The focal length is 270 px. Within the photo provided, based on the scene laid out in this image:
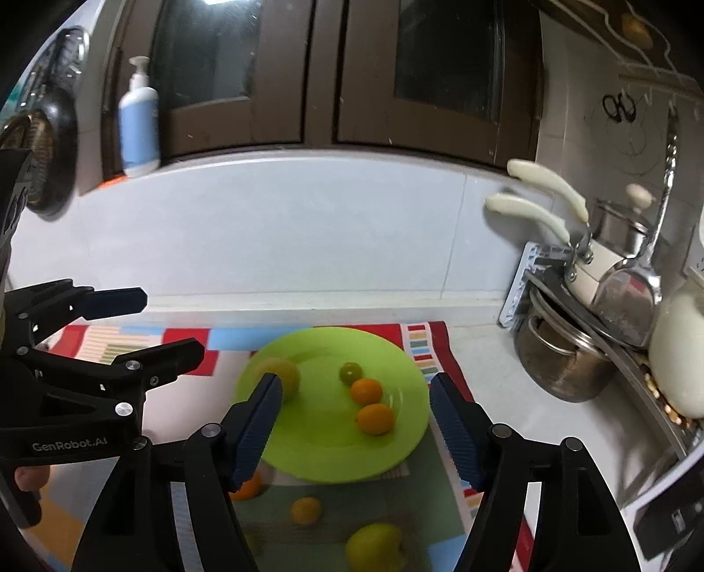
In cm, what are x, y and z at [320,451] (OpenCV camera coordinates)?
(-3.5, 14.7, 23.8)

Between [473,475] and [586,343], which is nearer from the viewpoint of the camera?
[473,475]

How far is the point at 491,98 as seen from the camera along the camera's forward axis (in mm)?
308

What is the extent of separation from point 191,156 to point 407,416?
0.447 m

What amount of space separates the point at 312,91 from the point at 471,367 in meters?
0.449

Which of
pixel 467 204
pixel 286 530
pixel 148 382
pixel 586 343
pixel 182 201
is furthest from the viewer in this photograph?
pixel 467 204

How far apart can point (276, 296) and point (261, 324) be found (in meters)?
0.047

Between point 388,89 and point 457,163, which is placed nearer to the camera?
point 388,89

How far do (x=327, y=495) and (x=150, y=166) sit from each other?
45.3cm

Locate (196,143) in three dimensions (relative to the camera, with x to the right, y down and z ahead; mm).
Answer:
(-233, -232, 293)

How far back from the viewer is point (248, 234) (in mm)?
323

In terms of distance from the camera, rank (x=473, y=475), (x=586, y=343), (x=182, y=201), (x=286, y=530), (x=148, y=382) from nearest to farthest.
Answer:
1. (x=473, y=475)
2. (x=148, y=382)
3. (x=286, y=530)
4. (x=586, y=343)
5. (x=182, y=201)

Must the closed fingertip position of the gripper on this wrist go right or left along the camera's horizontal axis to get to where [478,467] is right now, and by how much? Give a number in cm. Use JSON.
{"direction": "right", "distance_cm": 3.4}

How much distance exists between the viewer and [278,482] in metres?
0.209

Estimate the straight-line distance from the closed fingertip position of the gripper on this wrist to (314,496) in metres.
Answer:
0.165

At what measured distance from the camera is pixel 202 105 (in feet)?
0.868

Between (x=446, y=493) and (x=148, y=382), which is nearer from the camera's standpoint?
(x=148, y=382)

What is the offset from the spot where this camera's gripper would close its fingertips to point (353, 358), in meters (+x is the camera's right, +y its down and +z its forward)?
(-0.005, 0.036, 0.220)

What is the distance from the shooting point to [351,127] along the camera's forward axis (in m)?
0.319

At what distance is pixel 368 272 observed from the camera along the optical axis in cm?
37.9

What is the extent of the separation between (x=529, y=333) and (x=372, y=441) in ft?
0.915

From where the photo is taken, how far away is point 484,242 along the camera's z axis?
0.375 meters

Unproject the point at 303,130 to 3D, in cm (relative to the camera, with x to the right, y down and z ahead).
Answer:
(-7.4, -24.2, 31.9)

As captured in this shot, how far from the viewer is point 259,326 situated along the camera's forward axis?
1.241 feet

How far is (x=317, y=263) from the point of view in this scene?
1.184 ft

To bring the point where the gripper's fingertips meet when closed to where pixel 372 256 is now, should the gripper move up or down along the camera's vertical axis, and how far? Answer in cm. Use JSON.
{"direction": "up", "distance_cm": 9.9}

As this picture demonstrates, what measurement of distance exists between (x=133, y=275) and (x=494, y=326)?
2.034 feet
